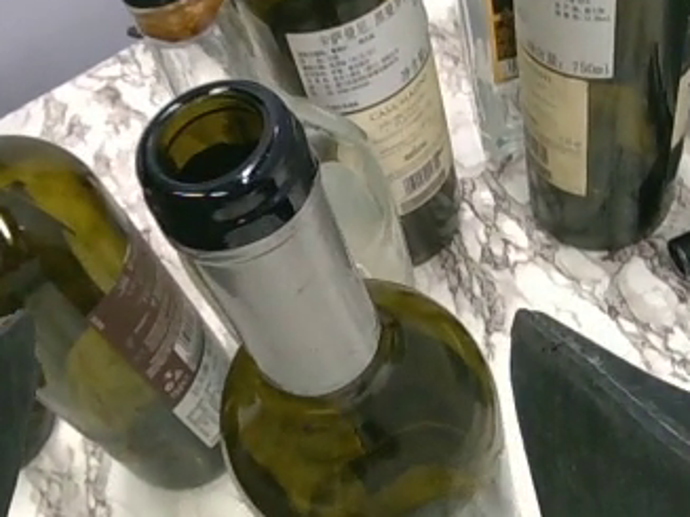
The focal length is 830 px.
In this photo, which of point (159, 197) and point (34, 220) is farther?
point (34, 220)

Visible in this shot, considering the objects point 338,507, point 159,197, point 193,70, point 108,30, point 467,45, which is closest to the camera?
point 159,197

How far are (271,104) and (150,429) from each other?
0.249 meters

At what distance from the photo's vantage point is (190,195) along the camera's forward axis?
12.7 centimetres

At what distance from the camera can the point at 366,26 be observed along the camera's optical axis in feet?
1.035

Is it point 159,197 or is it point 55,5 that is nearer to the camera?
point 159,197

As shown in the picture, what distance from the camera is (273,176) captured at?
5.02 inches

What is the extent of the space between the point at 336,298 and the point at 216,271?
0.089 ft

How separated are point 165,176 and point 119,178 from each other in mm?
434

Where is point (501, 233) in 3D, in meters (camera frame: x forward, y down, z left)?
(0.454, -0.014, -0.084)

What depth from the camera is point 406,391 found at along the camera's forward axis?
19.0 cm

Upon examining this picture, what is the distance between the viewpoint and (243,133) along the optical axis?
0.138 meters

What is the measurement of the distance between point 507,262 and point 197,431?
184 millimetres

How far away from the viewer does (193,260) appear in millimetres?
143

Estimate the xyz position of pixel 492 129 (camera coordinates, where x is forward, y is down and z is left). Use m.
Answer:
(0.472, -0.073, -0.083)

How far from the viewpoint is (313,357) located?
16.8 centimetres

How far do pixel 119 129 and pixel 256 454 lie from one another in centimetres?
41.7

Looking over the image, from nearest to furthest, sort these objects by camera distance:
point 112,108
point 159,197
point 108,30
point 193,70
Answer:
point 159,197 → point 193,70 → point 112,108 → point 108,30

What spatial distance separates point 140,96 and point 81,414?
0.315 m

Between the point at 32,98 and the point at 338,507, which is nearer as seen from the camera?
the point at 338,507

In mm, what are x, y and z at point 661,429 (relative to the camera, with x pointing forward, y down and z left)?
(92, 18, -34)

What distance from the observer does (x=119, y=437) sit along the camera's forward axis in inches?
13.79

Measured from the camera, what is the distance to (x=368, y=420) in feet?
0.616
